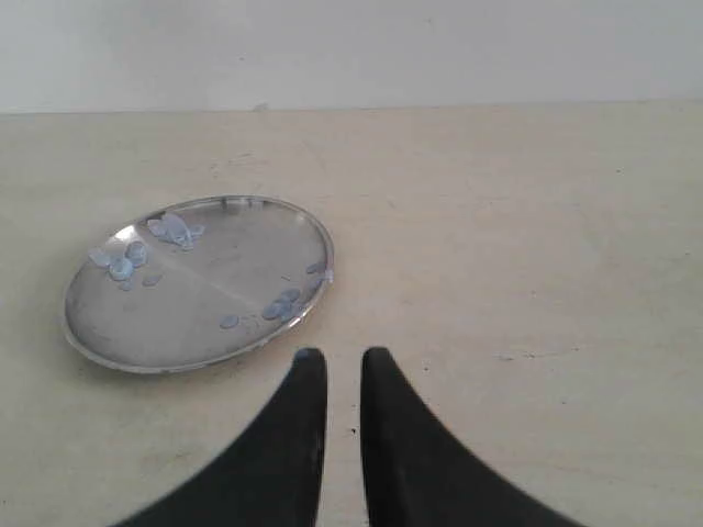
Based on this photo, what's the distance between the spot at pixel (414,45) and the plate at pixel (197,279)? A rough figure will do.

The distance is about 377mm.

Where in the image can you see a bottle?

I can't see the bottle here.

